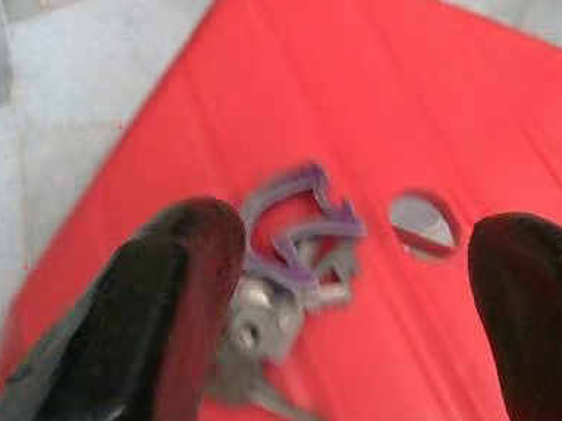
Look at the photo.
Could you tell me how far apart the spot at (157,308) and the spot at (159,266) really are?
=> approximately 7 millimetres
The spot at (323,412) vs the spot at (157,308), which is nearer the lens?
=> the spot at (157,308)
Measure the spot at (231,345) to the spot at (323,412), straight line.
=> approximately 40 millimetres
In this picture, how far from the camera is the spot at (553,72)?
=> approximately 289 millimetres
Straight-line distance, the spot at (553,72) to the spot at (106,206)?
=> approximately 225 millimetres
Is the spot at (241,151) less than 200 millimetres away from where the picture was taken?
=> no
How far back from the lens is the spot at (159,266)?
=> approximately 71 millimetres
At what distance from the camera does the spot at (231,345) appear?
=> approximately 212 millimetres
